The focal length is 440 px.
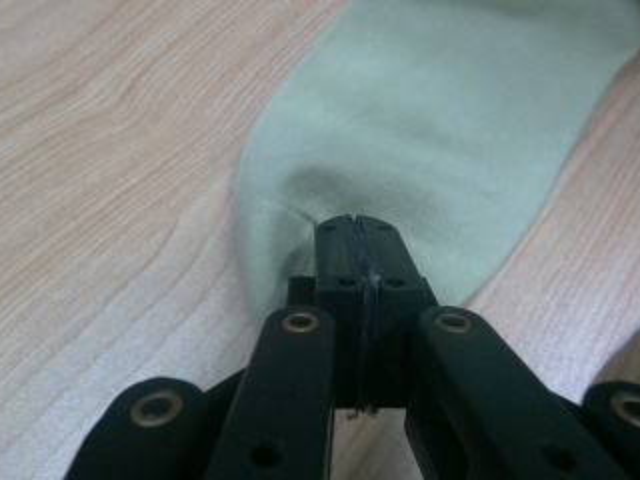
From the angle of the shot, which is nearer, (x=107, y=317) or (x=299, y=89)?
(x=107, y=317)

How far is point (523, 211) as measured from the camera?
12.1 centimetres

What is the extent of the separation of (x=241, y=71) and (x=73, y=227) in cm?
7.3

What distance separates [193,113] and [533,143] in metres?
0.11

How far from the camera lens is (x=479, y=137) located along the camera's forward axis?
131 mm

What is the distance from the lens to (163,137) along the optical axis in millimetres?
135

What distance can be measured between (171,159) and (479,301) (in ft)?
0.32

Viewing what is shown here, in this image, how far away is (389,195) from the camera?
10.7 cm

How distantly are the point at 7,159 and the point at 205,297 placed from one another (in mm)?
82

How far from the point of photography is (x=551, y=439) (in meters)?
0.05

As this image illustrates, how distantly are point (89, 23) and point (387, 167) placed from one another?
0.13 meters

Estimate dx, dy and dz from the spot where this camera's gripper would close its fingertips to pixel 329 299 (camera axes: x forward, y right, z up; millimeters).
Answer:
(-37, -6, -3)

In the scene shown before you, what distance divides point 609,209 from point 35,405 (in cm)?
15.7

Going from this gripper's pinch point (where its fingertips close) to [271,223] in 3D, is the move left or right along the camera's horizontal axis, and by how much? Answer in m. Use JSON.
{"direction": "left", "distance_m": 0.019}

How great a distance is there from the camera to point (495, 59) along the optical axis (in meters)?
0.15

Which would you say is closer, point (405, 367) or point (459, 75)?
point (405, 367)

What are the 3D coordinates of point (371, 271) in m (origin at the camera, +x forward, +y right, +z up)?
(0.081, 0.009, -0.006)

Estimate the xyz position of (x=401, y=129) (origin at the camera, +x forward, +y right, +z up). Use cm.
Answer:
(12.8, 2.4, 3.3)

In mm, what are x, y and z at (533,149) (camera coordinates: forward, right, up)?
(130, 63, 27)

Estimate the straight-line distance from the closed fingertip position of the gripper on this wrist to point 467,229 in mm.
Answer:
34

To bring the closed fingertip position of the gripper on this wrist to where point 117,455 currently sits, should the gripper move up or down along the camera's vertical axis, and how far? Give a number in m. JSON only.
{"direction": "down", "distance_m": 0.017}

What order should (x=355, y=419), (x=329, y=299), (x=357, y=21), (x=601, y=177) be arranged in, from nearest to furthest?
(x=329, y=299) → (x=355, y=419) → (x=601, y=177) → (x=357, y=21)

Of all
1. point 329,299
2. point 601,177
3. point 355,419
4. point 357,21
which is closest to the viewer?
point 329,299

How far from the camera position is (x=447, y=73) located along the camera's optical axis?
0.14m

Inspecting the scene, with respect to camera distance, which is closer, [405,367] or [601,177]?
[405,367]

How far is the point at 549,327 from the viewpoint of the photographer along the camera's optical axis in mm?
107

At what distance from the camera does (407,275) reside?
0.08 metres
